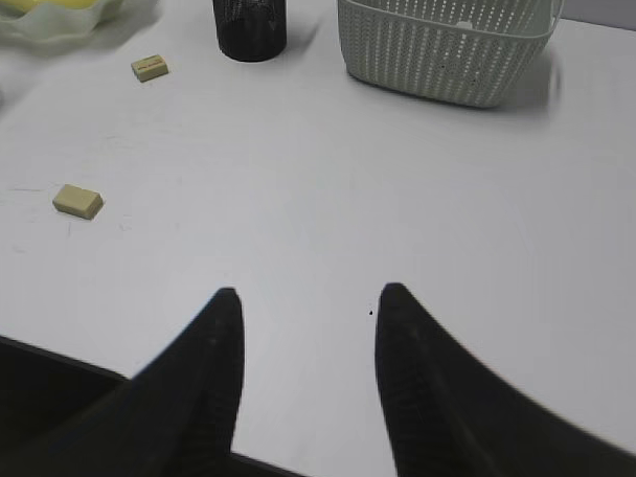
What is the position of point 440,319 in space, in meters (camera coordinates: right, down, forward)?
(0.087, 0.058, 0.368)

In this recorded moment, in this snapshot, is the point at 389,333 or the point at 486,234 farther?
the point at 486,234

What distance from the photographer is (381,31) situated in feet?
1.513

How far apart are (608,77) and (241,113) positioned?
0.385 meters

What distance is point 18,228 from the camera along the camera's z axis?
1.337 ft

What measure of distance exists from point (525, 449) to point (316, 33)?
1.889 feet

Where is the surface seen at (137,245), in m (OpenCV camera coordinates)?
(-0.140, 0.005, 0.400)

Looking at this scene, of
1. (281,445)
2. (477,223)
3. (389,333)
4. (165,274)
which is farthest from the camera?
(477,223)

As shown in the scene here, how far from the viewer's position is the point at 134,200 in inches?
16.78

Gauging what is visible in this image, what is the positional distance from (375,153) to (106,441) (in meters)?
0.423

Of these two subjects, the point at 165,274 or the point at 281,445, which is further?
the point at 165,274

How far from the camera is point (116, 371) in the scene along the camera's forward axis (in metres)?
0.343

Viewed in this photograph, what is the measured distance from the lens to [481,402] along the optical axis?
7.5cm

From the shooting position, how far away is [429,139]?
1.570ft

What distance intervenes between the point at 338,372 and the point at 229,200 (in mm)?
172

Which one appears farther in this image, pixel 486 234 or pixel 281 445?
pixel 486 234

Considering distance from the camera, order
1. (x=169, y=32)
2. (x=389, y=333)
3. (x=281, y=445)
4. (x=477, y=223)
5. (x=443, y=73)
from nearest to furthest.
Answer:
(x=389, y=333) < (x=281, y=445) < (x=477, y=223) < (x=443, y=73) < (x=169, y=32)

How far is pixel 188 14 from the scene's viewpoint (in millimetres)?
593

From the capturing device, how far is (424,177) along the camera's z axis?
0.449 meters

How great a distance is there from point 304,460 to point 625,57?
0.538 m

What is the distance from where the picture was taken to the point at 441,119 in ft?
1.627

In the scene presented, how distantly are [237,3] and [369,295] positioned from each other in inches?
12.80

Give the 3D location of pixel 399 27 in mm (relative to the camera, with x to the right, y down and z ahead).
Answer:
(72, -187, 451)
